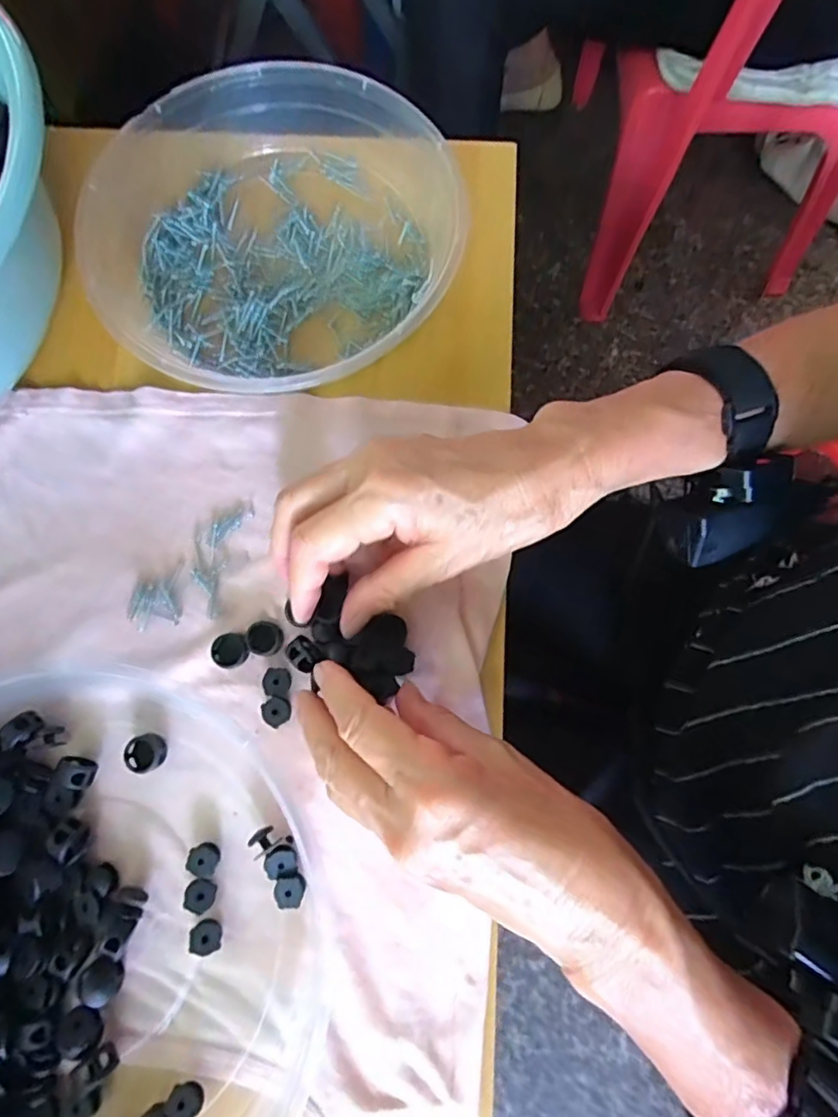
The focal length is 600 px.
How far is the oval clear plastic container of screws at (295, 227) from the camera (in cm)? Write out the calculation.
Endpoints: (74, 227), (467, 227)
Real span ≈ 22.2 cm
Span in the image = 467 - 74 = 393 px
Depth = focal length × real span / span in the image = 600 × 22.2 / 393 = 33.9 cm
